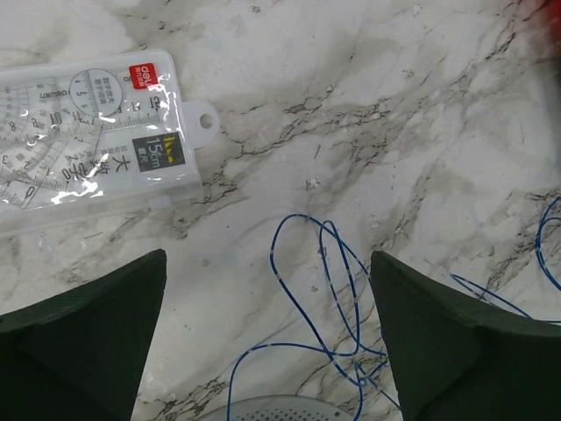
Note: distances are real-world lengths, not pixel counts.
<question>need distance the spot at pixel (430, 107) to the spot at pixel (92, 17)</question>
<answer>211 millimeters</answer>
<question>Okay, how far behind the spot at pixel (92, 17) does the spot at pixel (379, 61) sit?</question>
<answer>41 millimeters</answer>
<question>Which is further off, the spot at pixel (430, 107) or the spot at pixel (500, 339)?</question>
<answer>the spot at pixel (430, 107)</answer>
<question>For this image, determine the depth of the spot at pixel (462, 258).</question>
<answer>256 millimeters</answer>
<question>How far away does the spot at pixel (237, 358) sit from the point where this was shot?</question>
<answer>222 millimeters</answer>
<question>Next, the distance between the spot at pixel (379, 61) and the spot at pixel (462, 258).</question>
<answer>154 millimeters</answer>
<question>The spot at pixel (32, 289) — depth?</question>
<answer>188 millimeters</answer>
